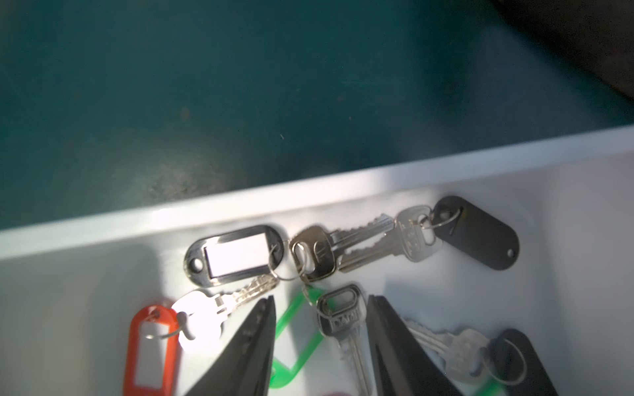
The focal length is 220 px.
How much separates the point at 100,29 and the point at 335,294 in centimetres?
17.9

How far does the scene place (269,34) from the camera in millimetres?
120

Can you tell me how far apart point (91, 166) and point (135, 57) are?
0.058 m

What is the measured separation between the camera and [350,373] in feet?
0.366

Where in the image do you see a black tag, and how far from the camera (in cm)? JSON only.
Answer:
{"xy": [480, 236], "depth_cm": 11.4}

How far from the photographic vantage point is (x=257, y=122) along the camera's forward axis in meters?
0.118

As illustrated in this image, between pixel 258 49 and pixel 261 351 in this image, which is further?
pixel 258 49

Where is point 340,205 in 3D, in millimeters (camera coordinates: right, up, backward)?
(13, -7, -115)

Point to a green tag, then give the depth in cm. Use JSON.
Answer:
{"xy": [296, 343], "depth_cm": 11.1}

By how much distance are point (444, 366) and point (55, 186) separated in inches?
8.50

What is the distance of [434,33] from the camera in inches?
4.83

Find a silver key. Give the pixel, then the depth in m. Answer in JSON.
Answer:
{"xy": [337, 318], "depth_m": 0.109}

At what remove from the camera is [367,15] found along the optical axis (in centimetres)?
12.2

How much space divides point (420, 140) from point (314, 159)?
0.058 meters

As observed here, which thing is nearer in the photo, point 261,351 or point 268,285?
point 261,351

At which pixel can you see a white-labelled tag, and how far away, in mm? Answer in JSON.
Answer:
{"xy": [237, 255], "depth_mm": 107}

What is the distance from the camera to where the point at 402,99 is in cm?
12.1

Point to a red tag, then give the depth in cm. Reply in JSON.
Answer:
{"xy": [151, 349], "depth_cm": 10.3}

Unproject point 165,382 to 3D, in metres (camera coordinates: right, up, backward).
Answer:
(-0.070, -0.084, -0.103)

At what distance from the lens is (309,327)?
11.1 cm

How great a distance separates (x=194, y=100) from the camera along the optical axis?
4.63 inches
